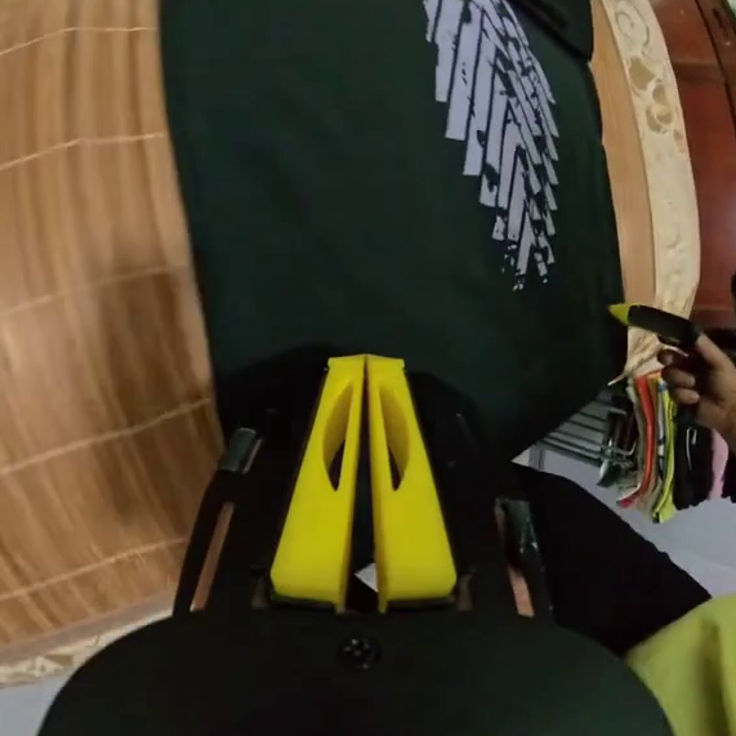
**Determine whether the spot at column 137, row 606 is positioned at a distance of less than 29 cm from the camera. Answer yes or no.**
Yes.

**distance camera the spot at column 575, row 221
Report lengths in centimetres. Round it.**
37 cm.

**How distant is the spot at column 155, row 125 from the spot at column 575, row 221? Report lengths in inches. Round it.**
17 in.

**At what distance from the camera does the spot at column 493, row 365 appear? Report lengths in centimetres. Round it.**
31 cm.

